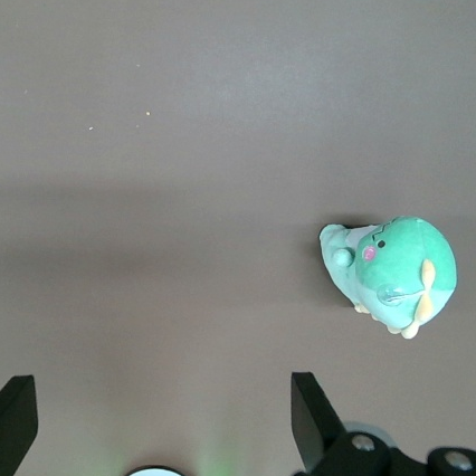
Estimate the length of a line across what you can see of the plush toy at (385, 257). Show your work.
True size ~ 13.9 cm
Opposite edges: (356, 228), (439, 311)
Size in pixels = sqrt((439 - 356)**2 + (311 - 228)**2) = 117 px
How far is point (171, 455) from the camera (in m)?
0.696
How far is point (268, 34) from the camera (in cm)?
55.9
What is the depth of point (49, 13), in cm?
55.7
